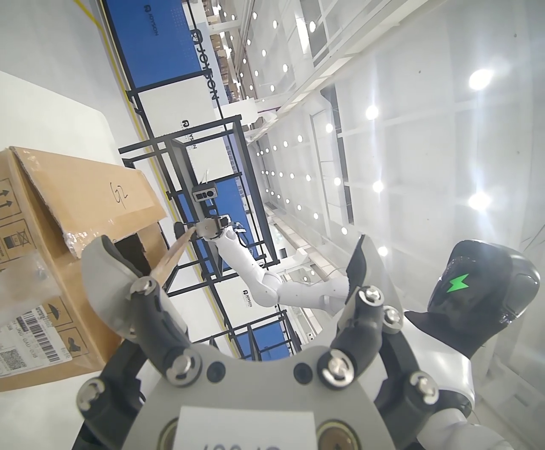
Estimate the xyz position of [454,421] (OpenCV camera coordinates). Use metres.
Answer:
(0.327, 0.324, 0.294)

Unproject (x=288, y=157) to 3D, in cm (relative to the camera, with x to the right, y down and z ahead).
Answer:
(93.3, -237.9, 680.1)

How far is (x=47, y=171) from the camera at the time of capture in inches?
7.52

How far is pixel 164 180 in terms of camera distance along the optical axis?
3.195 meters

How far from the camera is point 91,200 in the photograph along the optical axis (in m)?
0.242

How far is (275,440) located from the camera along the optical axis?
0.149ft

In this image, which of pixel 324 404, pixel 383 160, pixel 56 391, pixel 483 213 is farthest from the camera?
pixel 383 160

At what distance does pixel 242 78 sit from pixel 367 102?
3.494 metres

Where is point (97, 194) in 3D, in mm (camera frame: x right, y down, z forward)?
(-214, -45, 258)

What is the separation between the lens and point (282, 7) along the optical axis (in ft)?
14.501

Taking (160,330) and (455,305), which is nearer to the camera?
(160,330)

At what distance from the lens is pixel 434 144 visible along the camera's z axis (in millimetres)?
3829

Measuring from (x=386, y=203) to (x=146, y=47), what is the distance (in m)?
5.409

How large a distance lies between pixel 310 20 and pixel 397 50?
1990 mm

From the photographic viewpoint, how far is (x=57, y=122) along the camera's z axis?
1.448 ft

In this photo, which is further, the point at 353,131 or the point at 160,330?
the point at 353,131

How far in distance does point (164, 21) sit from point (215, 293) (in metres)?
3.920

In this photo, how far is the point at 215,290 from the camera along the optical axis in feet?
11.427

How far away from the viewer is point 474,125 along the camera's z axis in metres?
3.307

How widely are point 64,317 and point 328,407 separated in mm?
254

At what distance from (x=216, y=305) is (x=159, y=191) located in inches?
83.64

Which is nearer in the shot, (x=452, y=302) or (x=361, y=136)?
(x=452, y=302)

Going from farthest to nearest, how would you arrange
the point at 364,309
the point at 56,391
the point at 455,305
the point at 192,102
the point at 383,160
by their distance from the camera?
the point at 383,160
the point at 192,102
the point at 455,305
the point at 56,391
the point at 364,309
